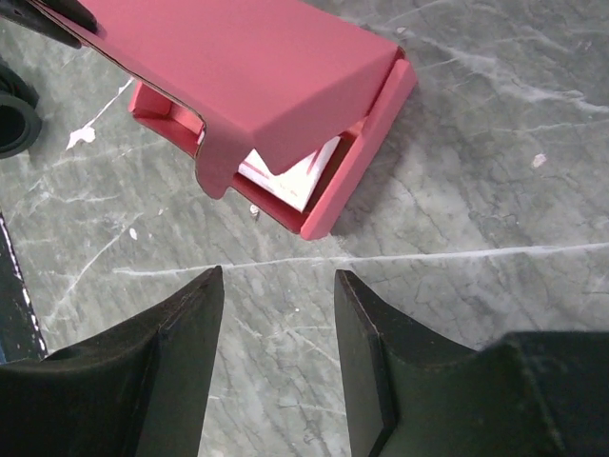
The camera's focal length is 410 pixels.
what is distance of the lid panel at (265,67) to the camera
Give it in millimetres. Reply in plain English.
In this image, the depth of the lid panel at (265,67) is roughly 134 mm.
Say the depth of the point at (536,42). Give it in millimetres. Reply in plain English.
From the lens, the point at (536,42) is about 156 mm away.
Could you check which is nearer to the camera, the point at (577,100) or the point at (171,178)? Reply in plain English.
Between the point at (577,100) and the point at (171,178), the one more in the foreground is the point at (577,100).
